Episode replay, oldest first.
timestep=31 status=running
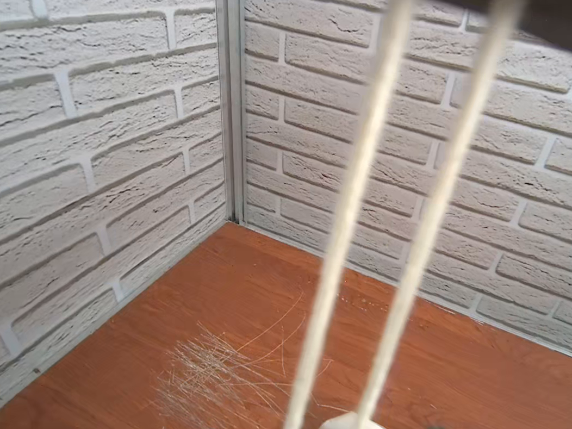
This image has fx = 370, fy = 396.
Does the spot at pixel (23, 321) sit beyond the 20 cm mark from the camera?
yes
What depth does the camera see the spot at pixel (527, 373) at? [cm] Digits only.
48.0
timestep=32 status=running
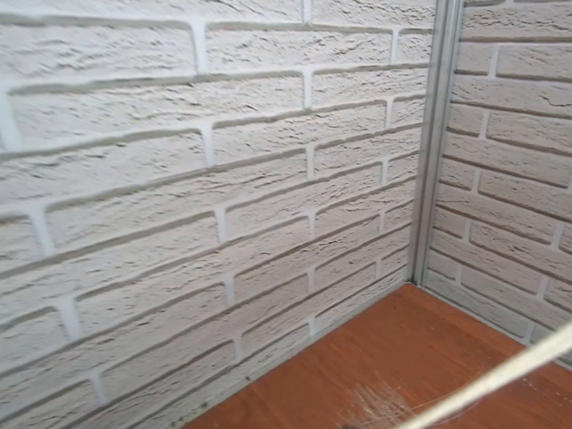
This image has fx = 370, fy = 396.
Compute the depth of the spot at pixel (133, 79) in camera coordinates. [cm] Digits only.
37.1
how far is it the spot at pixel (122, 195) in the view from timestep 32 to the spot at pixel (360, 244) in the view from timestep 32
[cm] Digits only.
40.3
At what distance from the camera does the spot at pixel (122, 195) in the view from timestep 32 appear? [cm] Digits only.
39.5
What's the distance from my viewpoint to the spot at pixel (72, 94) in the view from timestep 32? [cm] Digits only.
34.7
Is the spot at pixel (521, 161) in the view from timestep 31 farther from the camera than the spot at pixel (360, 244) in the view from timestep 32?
no
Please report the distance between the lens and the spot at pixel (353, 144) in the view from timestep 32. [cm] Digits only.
57.3
